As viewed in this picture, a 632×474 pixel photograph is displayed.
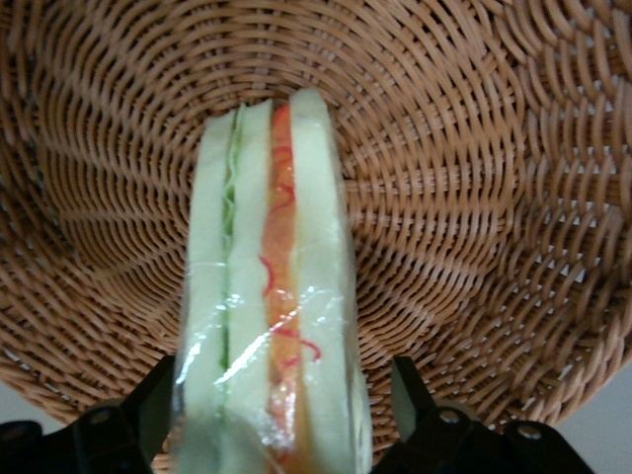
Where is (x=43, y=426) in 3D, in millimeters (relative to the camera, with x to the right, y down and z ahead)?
(-191, 128, 266)

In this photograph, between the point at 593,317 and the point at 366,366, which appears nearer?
the point at 593,317

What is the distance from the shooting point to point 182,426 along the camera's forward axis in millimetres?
108

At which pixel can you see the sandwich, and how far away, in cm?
[268,296], 11.3 cm

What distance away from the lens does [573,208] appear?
141mm

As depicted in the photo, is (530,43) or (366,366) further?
(366,366)

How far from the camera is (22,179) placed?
0.173 m

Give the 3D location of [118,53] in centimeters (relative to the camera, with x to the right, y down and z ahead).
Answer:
(-8.0, -7.5, 15.2)

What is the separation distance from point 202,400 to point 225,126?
0.308 feet

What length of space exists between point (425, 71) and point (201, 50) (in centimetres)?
8.6

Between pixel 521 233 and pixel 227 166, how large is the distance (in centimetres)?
12.4

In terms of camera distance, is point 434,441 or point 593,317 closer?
point 434,441

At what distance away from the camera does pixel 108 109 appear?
16.1cm

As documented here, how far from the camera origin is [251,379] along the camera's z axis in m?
0.107

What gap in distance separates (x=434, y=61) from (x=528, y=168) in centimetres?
5.7

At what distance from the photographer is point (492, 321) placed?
0.171 meters

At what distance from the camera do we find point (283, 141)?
129 mm

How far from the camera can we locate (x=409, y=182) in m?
0.160
